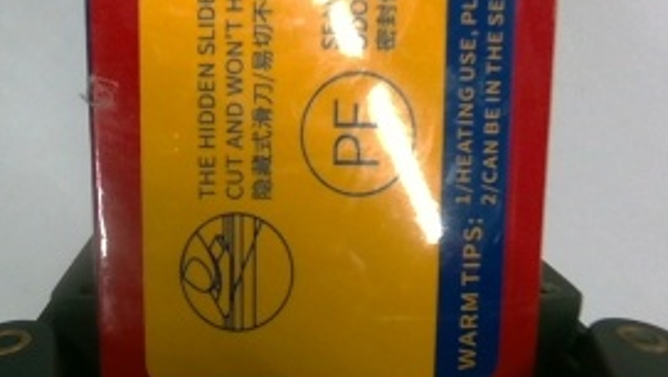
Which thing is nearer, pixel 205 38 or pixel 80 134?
pixel 205 38

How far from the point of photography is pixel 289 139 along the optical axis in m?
0.064

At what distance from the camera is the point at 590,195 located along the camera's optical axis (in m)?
0.241

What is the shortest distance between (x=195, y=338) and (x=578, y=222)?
8.34 inches

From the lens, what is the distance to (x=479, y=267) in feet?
0.227

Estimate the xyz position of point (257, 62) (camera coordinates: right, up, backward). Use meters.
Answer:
(-0.009, 0.015, -0.063)

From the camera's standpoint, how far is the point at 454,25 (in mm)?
65

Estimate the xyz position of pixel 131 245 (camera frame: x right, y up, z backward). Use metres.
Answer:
(-0.025, -0.007, -0.063)

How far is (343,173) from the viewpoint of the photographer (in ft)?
0.213

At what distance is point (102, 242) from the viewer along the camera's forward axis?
0.207ft

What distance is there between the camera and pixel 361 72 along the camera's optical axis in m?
0.064

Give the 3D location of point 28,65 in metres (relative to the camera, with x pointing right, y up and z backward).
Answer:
(-0.119, 0.049, -0.199)

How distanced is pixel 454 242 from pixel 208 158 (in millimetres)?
32

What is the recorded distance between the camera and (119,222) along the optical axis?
63 millimetres

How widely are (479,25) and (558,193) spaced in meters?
0.190

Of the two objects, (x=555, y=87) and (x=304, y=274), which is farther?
(x=555, y=87)

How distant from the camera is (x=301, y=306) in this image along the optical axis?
0.065 metres

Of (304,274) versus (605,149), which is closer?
(304,274)

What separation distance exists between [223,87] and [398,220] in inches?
1.03

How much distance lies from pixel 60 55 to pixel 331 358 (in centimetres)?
18.7

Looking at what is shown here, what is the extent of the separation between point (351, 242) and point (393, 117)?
0.016 metres
